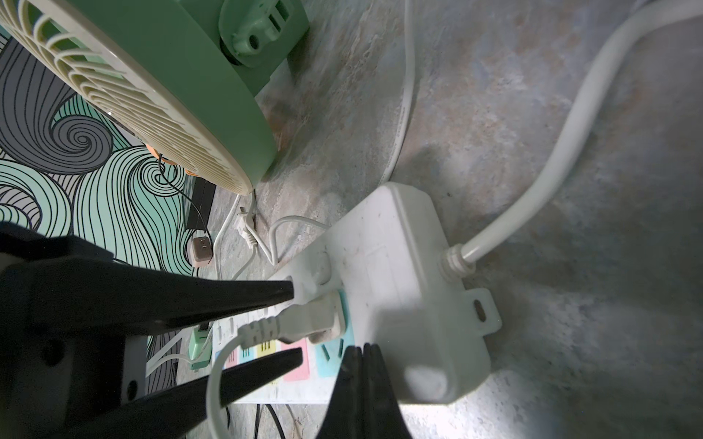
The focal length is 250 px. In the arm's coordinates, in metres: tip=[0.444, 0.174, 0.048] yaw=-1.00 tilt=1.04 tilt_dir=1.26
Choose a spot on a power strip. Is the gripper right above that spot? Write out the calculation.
Power strip: at (399, 266)
Going straight down, the gripper lands at: (418, 343)
Error right in the picture ≈ 0.019 m, after correcting for the viewing angle (in raw pixels, the point is left of the landing spot)
Error up in the picture ≈ 0.031 m
Picture right, in the arm's axes = (cos(yaw), sin(yaw)) = (cos(-1.00), sin(-1.00)) = (0.540, -0.841)
Picture up, in the arm's axes = (-sin(yaw), cos(yaw)) = (0.841, 0.540)
Move = error right * picture right + error up * picture up = 0.019 * (0.540, -0.841) + 0.031 * (0.841, 0.540) = (0.036, 0.001) m
Goal = tip + move = (0.444, 0.174) + (0.036, 0.001) = (0.480, 0.175) m
Distance to move = sqrt(0.036^2 + 0.001^2) = 0.036 m
Lined up (within 0.02 m)? 0.036 >= 0.02, so no
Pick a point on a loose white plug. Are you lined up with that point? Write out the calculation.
Loose white plug: at (245, 228)
Going straight down, the gripper lands at: (418, 343)
Error right in the picture ≈ -0.236 m
Error up in the picture ≈ 0.090 m
Picture right, in the arm's axes = (cos(yaw), sin(yaw)) = (cos(-1.00), sin(-1.00)) = (0.540, -0.841)
Picture up, in the arm's axes = (-sin(yaw), cos(yaw)) = (0.841, 0.540)
Move = error right * picture right + error up * picture up = -0.236 * (0.540, -0.841) + 0.090 * (0.841, 0.540) = (-0.052, 0.247) m
Goal = tip + move = (0.444, 0.174) + (-0.052, 0.247) = (0.392, 0.421) m
Distance to move = sqrt((-0.052)^2 + 0.247^2) = 0.252 m
Lined up (within 0.02 m)? 0.252 >= 0.02, so no
